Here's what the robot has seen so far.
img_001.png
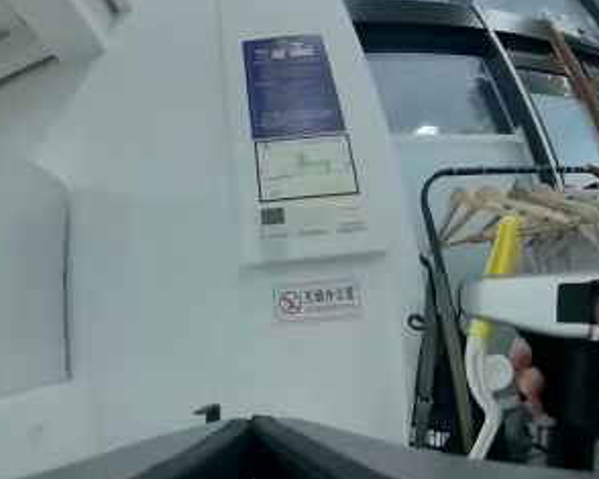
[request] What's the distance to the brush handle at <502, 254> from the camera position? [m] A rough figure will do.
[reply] 0.18
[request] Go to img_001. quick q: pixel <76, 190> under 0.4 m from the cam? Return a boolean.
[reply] False
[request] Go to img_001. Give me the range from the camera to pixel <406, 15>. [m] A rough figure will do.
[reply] 1.51
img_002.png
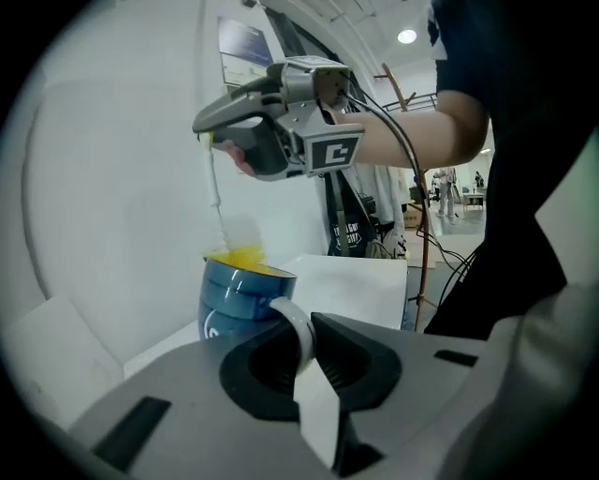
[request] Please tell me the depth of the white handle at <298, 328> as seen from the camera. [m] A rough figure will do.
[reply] 0.09
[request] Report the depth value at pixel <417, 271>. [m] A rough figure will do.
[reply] 1.29
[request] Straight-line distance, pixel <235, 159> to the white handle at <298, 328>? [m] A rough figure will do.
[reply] 0.18
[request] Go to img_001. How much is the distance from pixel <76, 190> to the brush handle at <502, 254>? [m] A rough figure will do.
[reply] 1.19
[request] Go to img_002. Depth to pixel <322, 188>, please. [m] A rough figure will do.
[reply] 0.67
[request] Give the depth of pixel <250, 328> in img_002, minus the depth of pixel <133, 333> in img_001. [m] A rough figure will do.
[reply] -0.74
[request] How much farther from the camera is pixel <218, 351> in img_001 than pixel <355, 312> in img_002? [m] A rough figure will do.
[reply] 0.56
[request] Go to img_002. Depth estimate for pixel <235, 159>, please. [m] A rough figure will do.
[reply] 0.14
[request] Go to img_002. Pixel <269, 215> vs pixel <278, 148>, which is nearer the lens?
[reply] pixel <278, 148>
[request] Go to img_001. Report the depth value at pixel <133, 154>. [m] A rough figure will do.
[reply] 0.97
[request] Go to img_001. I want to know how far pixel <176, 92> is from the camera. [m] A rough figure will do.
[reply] 1.04
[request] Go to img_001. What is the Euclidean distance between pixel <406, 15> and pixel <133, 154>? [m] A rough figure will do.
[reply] 1.60
